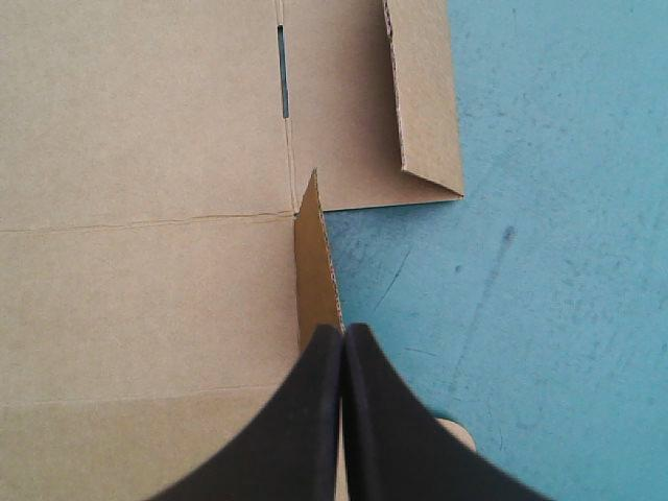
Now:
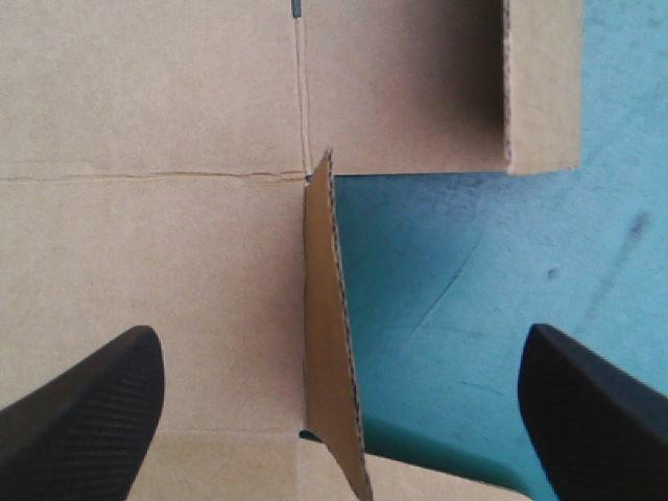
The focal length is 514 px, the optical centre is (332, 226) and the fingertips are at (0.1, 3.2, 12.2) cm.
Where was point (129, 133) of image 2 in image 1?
[176, 192]
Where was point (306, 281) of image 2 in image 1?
[297, 278]
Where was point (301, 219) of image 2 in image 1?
[292, 241]
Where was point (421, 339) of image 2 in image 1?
[377, 320]
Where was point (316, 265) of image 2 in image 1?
[305, 253]
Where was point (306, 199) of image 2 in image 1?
[296, 227]
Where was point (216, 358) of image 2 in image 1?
[236, 337]
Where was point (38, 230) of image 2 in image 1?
[108, 259]
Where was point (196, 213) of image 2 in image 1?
[221, 241]
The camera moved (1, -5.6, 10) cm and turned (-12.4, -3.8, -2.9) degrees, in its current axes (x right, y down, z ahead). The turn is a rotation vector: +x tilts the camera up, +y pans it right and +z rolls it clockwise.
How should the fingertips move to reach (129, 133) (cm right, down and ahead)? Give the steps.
Same point in image 1: (176, 192)
Lens distortion: small
Corrected for the turn = (176, 192) rotated by (12.4, 3.8, 2.9) degrees = (212, 71)
Disparity in x = 212 - 129 = 83 px
Pixels from centre = 212 - 332 = -120 px
Depth = (focal length × move right - pixels from centre × move ahead) / disparity = (514 × 1 - (-120) × 10) / 83 = (514 - (-1200)) / 83 = 1714 / 83 = 20.7 cm
Right of the camera = (x - centre x) × depth / focal length = (129 - 332) × 20.7 / 514 = -8.2 cm
Down from the camera = (y - centre y) × depth / focal length = (133 - 226) × 20.7 / 514 = -3.7 cm
Offset = (right, down, depth) - fingertips = (-8.2, -3.7, 20.7) - (0.1, 3.2, 12.2) = (-8.3, -6.9, 8.5) cm
Between the fingers? no
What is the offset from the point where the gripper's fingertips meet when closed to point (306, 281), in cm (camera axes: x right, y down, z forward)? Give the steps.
Same point in image 1: (297, 278)
Lens distortion: small
Corrected for the turn = (297, 278) rotated by (12.4, 3.8, 2.9) degrees = (331, 165)
Disparity in y = 165 - 281 = -116 px
Pixels from centre = 165 - 226 = -61 px
Depth = (focal length × move down - pixels from centre × move ahead) / disparity = (514 × (-5.6) - (-61) × 10) / (-116) = (-2878.4 - (-610)) / (-116) = -2268.4 / (-116) = 19.6 cm
Right of the camera = (x - centre x) × depth / focal length = (306 - 332) × 19.6 / 514 = -1.0 cm
Down from the camera = (y - centre y) × depth / focal length = (281 - 226) × 19.6 / 514 = 2.1 cm
Offset = (right, down, depth) - fingertips = (-1.0, 2.1, 19.6) - (0.1, 3.2, 12.2) = (-1.1, -1.1, 7.4) cm
Between the fingers? no
